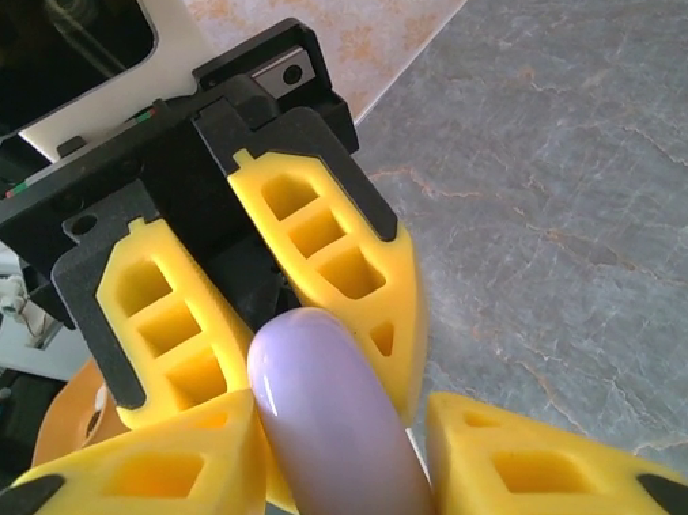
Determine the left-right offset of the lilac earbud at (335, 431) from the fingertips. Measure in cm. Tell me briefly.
About 0.2 centimetres to the left, I think.
